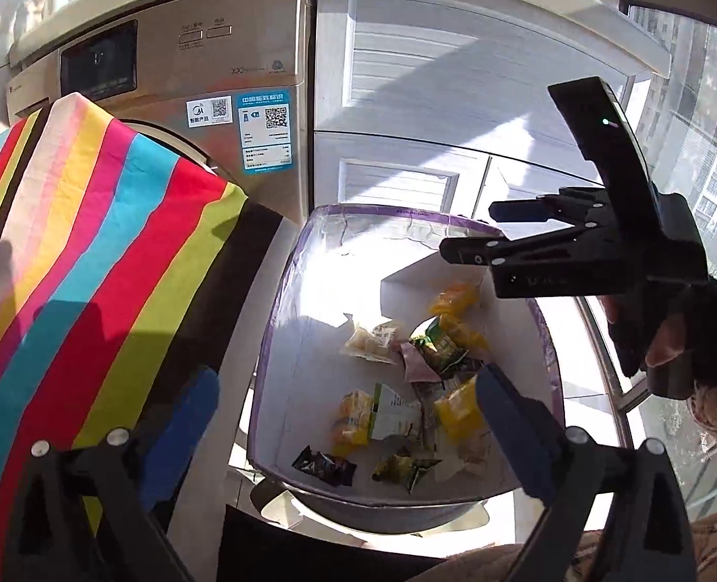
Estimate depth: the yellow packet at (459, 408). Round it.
28 centimeters
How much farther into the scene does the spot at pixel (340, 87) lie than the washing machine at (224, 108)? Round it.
5 centimeters
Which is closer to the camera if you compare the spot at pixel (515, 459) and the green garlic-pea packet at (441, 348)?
the spot at pixel (515, 459)
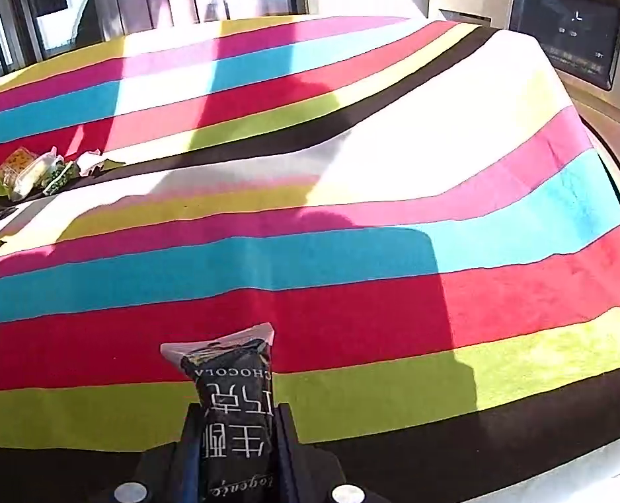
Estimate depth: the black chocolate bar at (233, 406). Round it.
10 centimeters
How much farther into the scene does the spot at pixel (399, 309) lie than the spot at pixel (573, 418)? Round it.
7 centimeters
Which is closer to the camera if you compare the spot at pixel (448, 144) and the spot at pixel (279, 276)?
the spot at pixel (279, 276)
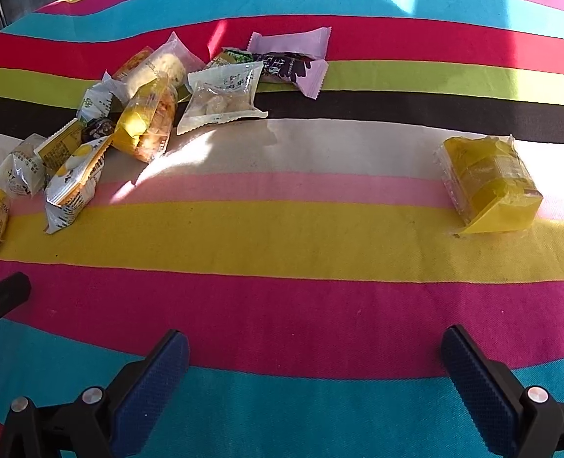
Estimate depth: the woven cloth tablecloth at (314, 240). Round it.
14 centimeters
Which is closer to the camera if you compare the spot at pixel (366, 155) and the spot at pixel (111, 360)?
the spot at pixel (111, 360)
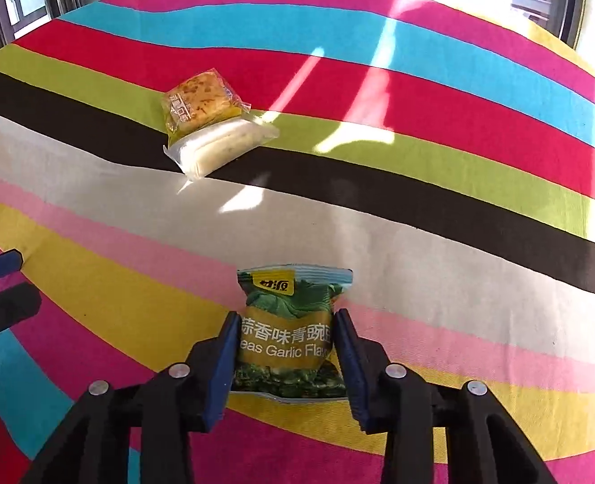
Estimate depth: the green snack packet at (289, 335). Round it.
10 centimeters
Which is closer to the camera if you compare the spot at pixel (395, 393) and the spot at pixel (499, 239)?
the spot at pixel (395, 393)
